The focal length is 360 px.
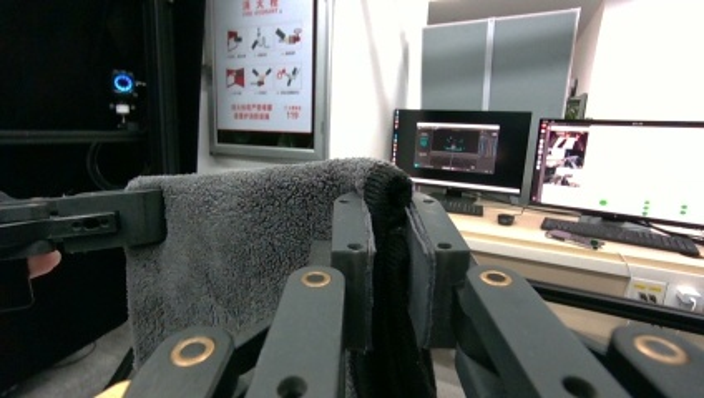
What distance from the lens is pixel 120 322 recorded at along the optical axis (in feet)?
5.420

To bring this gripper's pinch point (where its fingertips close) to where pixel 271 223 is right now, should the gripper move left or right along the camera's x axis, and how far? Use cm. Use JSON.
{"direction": "left", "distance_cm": 3.9}

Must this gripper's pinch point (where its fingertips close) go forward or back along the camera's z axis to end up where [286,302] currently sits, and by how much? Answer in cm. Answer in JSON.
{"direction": "back", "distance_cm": 5.1}

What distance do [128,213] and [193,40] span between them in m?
1.483

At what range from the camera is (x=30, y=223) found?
0.139 metres

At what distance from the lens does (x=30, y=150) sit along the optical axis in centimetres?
118.9

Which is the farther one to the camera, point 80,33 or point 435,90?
point 435,90

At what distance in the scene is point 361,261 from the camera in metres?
0.076

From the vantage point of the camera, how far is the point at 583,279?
111.8cm

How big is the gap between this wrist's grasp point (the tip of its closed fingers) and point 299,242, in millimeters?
31

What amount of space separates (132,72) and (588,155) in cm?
180.6

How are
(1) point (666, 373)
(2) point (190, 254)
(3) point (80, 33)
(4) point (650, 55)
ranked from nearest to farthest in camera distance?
(1) point (666, 373) → (2) point (190, 254) → (3) point (80, 33) → (4) point (650, 55)

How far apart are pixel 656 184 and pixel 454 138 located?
2.492 ft

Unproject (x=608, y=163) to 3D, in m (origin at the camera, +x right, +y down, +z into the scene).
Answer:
(0.963, -0.133, 1.341)

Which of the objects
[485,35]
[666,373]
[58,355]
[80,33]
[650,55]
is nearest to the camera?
[666,373]

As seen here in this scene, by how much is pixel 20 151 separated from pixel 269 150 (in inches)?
32.64

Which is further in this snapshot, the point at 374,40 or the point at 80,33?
the point at 374,40

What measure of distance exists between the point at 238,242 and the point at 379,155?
1602 mm

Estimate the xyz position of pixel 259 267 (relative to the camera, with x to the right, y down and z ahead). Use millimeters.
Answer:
(-35, 26, 136)

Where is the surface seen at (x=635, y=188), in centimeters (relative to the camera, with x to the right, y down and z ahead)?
(103.7, -3.8, 130.8)

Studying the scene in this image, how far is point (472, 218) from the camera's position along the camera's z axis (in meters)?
1.451

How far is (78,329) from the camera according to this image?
4.891 feet

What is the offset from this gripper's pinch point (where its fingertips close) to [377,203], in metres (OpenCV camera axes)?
(-0.001, -0.005, -0.003)

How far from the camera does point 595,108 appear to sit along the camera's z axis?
3418 mm

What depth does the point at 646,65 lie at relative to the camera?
3182 mm

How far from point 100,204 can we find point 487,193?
164.9 cm

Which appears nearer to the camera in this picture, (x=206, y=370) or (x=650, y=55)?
(x=206, y=370)
